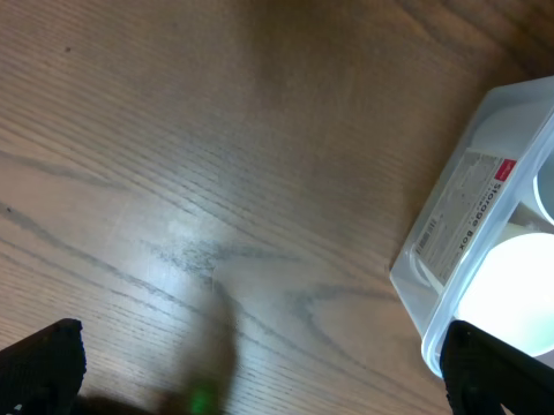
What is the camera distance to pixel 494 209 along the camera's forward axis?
7.69 inches

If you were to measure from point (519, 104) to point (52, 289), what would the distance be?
35.6 centimetres

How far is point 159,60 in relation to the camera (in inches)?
9.95

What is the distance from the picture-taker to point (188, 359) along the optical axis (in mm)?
319

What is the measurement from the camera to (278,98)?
10.38 inches

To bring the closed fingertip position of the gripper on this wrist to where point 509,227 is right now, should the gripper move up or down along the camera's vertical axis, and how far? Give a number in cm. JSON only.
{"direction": "up", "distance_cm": 2.3}

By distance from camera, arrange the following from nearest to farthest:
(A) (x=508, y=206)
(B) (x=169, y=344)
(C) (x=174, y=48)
(A) (x=508, y=206) → (C) (x=174, y=48) → (B) (x=169, y=344)

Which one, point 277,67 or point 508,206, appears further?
point 277,67

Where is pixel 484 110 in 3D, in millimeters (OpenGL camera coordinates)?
(143, 68, -266)

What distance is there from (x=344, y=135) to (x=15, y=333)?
0.315 m

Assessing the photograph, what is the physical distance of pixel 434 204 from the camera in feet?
0.891

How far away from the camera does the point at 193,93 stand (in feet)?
0.853

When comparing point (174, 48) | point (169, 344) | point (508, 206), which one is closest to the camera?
point (508, 206)

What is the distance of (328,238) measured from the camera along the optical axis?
0.965ft

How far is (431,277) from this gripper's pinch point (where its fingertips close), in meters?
0.170

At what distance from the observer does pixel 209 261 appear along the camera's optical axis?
0.967ft

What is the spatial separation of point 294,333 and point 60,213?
211 millimetres

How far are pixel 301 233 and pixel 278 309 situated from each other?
0.069 metres

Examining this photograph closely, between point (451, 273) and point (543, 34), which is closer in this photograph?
point (451, 273)

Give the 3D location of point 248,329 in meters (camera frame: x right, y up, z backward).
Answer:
(-0.024, -0.102, -0.313)

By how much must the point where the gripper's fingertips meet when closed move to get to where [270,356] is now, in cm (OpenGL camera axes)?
(0.0, -9.4, -22.6)

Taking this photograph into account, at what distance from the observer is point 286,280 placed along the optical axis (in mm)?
302

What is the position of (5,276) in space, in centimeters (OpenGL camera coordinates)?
(-22.0, -5.6, -29.0)

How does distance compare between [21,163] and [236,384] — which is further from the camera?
[236,384]

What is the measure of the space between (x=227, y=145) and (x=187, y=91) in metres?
0.047

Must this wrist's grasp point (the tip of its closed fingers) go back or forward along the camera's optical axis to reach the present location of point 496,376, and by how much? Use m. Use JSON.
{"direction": "back", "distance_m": 0.019}

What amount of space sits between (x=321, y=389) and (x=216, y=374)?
0.094 meters
